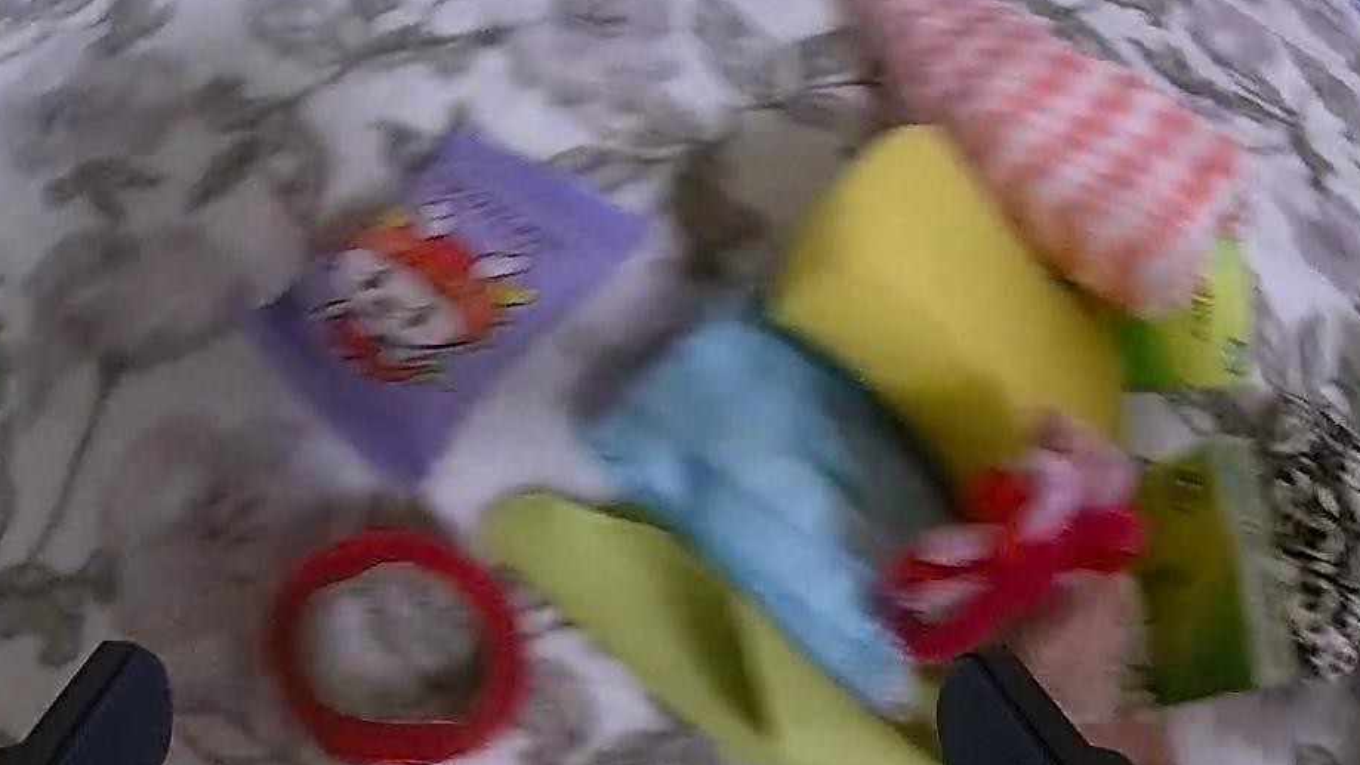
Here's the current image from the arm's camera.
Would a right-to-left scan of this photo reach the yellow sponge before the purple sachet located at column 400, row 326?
Yes.

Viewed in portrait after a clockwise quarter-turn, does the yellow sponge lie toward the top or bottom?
Bottom.

